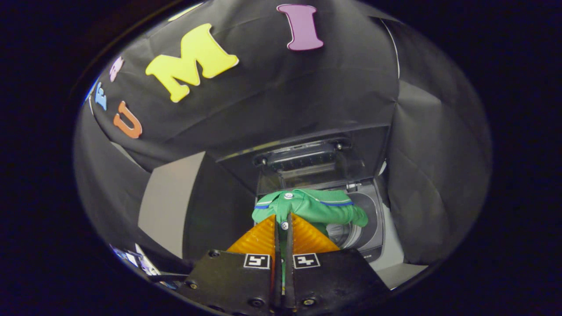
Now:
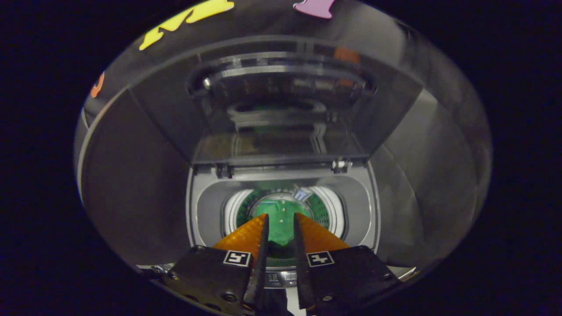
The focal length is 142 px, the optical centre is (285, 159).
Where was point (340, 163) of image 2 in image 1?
[351, 185]
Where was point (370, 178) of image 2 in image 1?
[376, 192]
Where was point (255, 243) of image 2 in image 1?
on the gripper
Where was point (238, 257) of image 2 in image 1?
on the gripper
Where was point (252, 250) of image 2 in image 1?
on the gripper
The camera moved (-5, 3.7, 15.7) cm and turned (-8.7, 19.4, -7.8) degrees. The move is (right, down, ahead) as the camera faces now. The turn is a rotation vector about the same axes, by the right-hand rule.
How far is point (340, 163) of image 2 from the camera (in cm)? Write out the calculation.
In image 1: (351, 185)
Lens distortion: too large to triangulate
Estimated depth ≈ 22.8 cm
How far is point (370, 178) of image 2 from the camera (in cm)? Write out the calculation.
In image 1: (376, 192)
Lens distortion: too large to triangulate
Estimated depth ≈ 22.4 cm
